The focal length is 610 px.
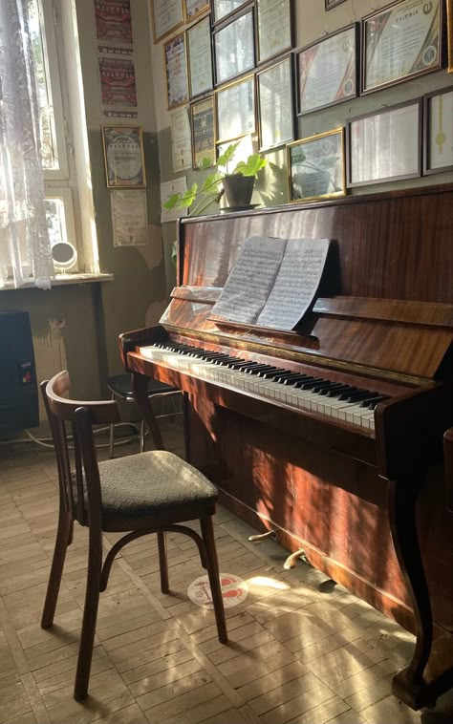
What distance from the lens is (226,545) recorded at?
2262mm

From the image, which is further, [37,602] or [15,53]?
[15,53]

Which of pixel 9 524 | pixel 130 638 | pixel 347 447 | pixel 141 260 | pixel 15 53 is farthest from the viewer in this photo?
pixel 141 260

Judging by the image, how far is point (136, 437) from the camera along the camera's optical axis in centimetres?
358

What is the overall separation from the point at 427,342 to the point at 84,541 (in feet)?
5.09

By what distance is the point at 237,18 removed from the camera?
9.03ft

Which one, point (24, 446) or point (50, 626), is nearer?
point (50, 626)

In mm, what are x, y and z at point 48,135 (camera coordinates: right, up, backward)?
(-1040, 1324, -3535)

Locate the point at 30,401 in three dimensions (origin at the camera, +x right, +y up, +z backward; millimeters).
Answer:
(-1087, -219, -3354)

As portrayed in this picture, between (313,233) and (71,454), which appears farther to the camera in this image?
(71,454)

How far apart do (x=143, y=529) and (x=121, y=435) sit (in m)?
2.12

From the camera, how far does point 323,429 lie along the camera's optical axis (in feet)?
4.82

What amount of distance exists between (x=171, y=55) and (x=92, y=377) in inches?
74.2

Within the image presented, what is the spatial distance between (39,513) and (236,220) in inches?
59.2

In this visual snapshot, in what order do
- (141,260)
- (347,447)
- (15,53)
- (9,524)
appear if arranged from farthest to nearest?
(141,260) > (15,53) > (9,524) > (347,447)

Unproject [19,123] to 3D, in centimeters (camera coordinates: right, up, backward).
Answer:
(-104, 120, -304)

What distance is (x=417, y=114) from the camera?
1958 mm

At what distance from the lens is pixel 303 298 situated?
1.87 meters

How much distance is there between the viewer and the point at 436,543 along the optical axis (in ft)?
5.10

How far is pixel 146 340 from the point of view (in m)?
2.54

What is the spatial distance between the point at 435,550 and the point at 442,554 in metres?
0.02

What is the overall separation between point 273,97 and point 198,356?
1.23m

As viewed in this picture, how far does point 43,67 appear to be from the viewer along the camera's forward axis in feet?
11.4
